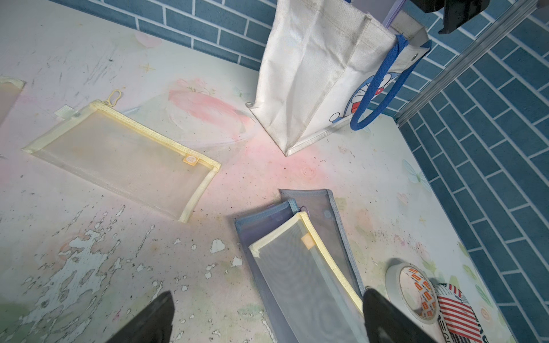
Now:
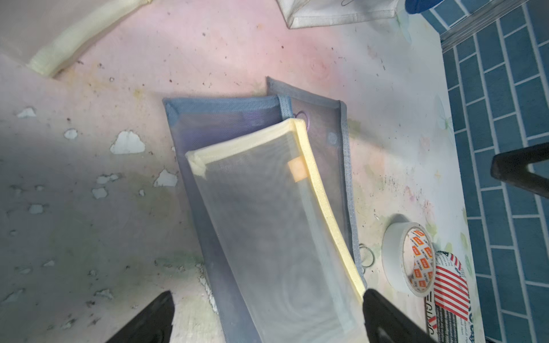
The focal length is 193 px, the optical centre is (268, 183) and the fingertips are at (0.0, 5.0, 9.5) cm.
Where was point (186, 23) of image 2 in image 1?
[234, 175]
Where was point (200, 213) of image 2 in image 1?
[259, 278]
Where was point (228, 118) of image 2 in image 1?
[264, 220]
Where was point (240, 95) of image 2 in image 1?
[267, 204]
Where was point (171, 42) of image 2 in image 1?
[229, 187]
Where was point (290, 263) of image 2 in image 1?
[315, 303]
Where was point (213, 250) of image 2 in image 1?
[267, 301]
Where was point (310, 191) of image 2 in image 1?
[318, 253]
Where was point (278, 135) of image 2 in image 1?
[293, 223]
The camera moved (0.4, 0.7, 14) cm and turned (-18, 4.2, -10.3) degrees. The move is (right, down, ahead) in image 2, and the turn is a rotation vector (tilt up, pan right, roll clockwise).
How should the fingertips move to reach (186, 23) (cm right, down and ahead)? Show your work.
Same point in image 1: (234, 175)
Lens distortion: small, but non-square pixels can throw off triangulation
Estimated depth ≈ 17.8 cm
Right of the camera ≈ -7.6 cm
Down from the camera ≈ -13.9 cm
Offset = (right, down, depth) - fingertips = (-7.6, -13.9, 17.8) - (0.0, 5.0, 9.5) = (-7.6, -18.9, 8.3) cm
If I closed now, would that point be between the fingertips? no
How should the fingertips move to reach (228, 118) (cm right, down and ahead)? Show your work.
Same point in image 1: (264, 220)
Lens distortion: small, but non-square pixels can throw off triangulation
Estimated depth ≈ 18.2 cm
Right of the camera ≈ -3.8 cm
Down from the camera ≈ -5.7 cm
Offset = (right, down, depth) - fingertips = (-3.8, -5.7, 18.2) - (0.0, 5.0, 9.5) = (-3.8, -10.7, 8.7) cm
If I closed now, would that point be between the fingertips? no
